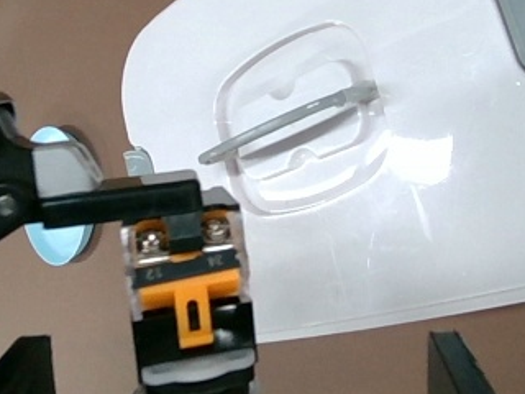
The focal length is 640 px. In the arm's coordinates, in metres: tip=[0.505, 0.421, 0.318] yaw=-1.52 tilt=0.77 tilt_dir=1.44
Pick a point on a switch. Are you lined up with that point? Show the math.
Switch: pixel (184, 294)
Where the gripper would land if lowered vertically: (508, 248)
Offset right in the picture ≈ -0.013 m
Offset up in the picture ≈ 0.013 m (measured in the arm's xy plane; from this camera angle, the point appears below the landing spot)
Picture right, in the arm's axes = (cos(yaw), sin(yaw)) = (cos(-1.52), sin(-1.52)) = (0.051, -0.999)
Picture up, in the arm's axes = (-sin(yaw), cos(yaw)) = (0.999, 0.051)
Move = offset right × picture right + offset up × picture up = -0.013 × (0.051, -0.999) + 0.013 × (0.999, 0.051) = (0.012, 0.014) m
Target = tip + move = (0.505, 0.421) + (0.012, 0.014) = (0.517, 0.435) m
Distance to move = √(0.012² + 0.014²) = 0.018 m
Lined up (within 0.02 m)? 0.018 < 0.02, so yes
